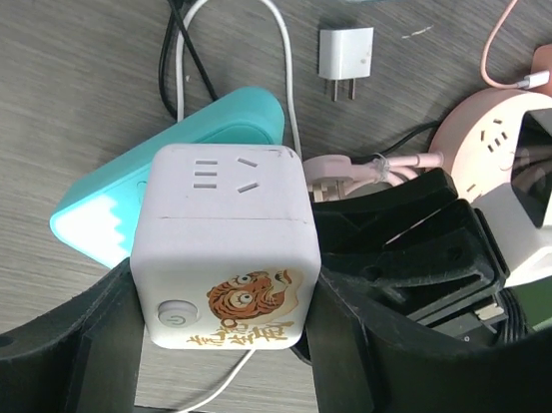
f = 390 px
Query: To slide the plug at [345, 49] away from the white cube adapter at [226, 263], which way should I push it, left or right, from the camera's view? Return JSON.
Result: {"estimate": "right"}
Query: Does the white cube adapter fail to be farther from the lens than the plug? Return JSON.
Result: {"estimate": "yes"}
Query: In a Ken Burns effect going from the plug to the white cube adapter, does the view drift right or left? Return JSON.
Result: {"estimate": "left"}
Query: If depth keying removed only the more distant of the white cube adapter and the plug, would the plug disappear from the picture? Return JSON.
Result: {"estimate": "yes"}
